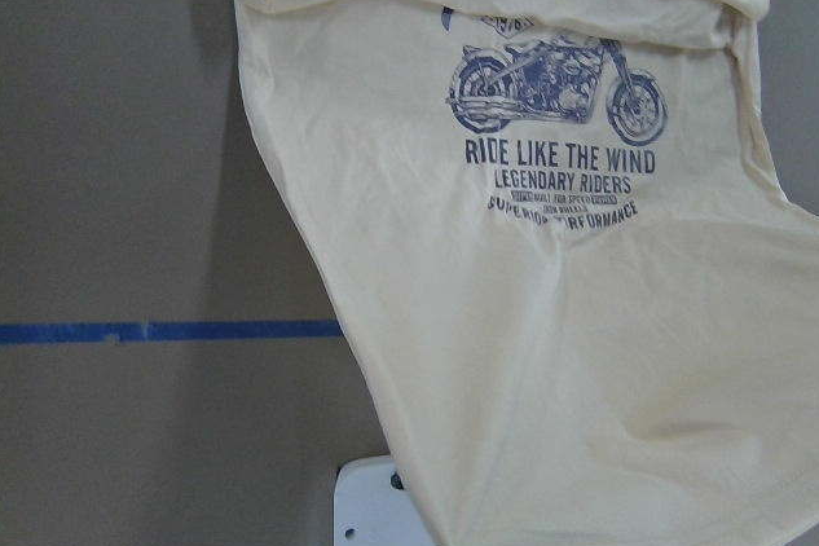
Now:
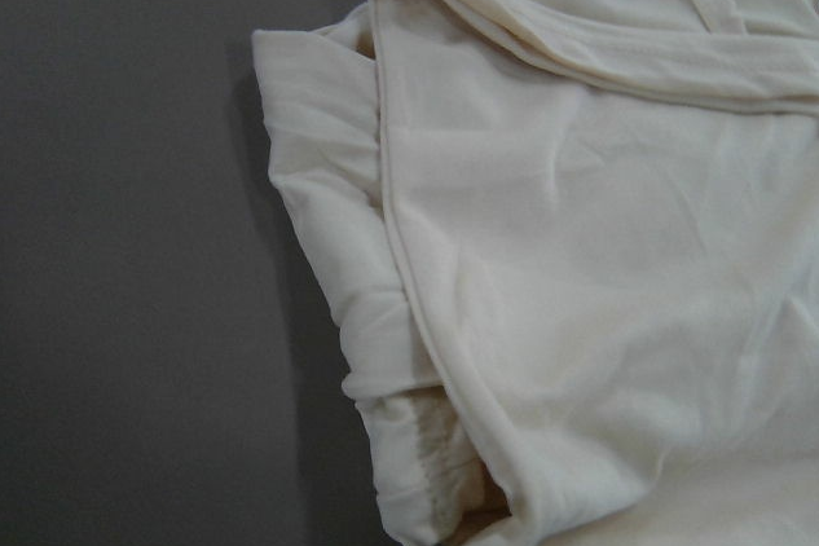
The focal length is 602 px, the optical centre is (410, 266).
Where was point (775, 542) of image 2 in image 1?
[425, 50]
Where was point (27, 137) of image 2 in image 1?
out of view
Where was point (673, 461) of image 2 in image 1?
out of view
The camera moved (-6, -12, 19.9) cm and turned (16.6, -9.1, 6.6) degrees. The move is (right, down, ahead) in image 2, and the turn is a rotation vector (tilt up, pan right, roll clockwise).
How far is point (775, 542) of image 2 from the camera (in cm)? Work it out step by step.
In image 1: (425, 50)
Lens distortion: small
Corrected for the turn = (425, 50) rotated by (-16.6, 9.1, -6.6) degrees = (504, 226)
Parallax in y = 226 - 542 = -316 px
Pixels from centre = 226 - 266 = -40 px
Depth = (focal length * move down - pixels from centre * move ahead) / parallax = (602 * (-12) - (-40) * 19.9) / (-316) = (-7224 - (-796)) / (-316) = -6428 / (-316) = 20.3 cm
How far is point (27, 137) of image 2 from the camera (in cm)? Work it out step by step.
In image 1: out of view, so can't triangulate
Estimated depth: about 19.5 cm
